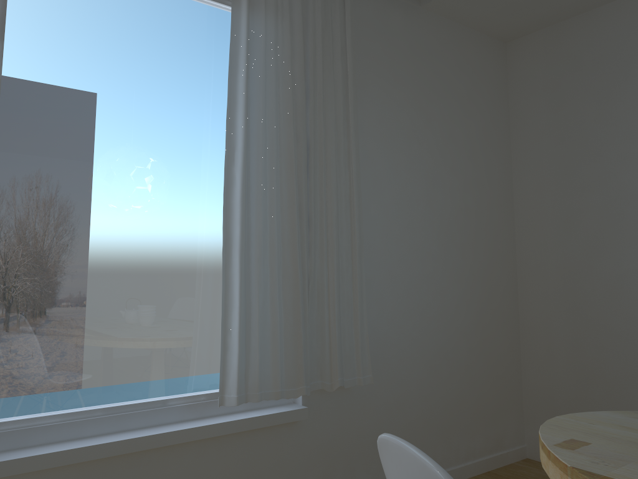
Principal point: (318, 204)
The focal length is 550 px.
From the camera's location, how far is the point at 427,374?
2.99 m

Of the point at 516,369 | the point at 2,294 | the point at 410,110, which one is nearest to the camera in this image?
the point at 2,294

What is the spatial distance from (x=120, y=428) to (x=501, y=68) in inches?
122

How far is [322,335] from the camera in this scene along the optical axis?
2.49m

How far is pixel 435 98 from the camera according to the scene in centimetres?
327

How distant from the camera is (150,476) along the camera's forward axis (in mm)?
2061

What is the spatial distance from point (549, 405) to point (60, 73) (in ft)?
10.4

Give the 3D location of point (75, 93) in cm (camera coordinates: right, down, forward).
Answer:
(-94, -43, 213)

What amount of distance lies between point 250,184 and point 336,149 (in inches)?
19.5

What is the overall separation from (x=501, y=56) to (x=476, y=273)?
1496 mm

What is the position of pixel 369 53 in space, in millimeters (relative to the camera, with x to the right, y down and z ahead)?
(275, -818, 2982)

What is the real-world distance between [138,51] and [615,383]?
298cm

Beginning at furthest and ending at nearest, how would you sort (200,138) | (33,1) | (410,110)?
(410,110), (200,138), (33,1)

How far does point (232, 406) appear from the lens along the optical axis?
235cm

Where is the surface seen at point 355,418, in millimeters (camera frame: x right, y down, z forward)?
(176, 1031, 2665)

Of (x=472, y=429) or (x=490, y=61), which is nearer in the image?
(x=472, y=429)

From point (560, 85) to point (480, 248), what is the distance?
1.13 m

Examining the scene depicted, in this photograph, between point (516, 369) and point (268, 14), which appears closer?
point (268, 14)

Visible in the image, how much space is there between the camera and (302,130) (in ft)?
8.31

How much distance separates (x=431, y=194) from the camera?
3.16 m

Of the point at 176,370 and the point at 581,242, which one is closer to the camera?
the point at 176,370

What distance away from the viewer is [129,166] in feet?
7.31

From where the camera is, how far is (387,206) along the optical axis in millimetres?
2944
